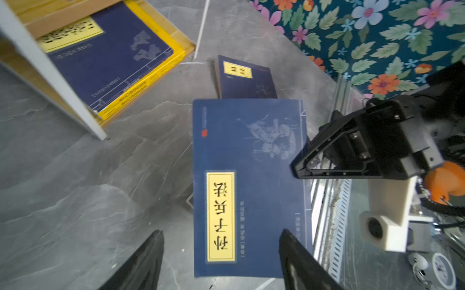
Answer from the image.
which is tinier in reality, the yellow label at (220,180) or the dark navy book at (251,197)? Answer: the yellow label
the spot where the dark navy book at (251,197) is: what camera-relative move (left/right, up/down, forward/back) gets the yellow label at (220,180) there? Answer: right by 1.3 in / down by 0.7 in / forward by 0.0 in
